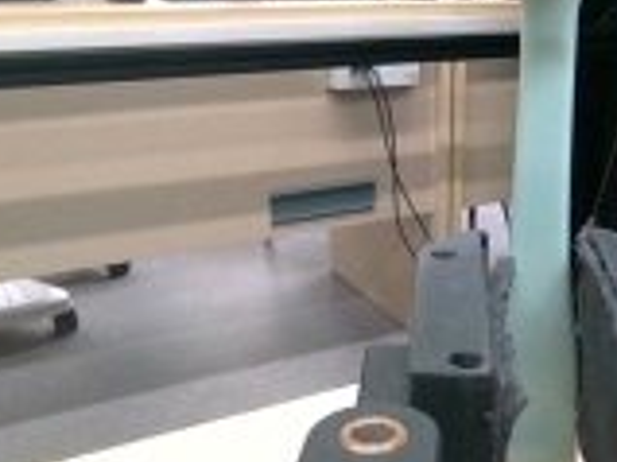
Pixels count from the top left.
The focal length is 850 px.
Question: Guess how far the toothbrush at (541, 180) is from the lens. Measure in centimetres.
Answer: It's 9.7 cm away.

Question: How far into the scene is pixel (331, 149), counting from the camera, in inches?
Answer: Looks like 62.0 in.

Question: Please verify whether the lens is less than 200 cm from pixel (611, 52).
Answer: yes

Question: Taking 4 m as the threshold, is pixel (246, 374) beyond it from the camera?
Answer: no

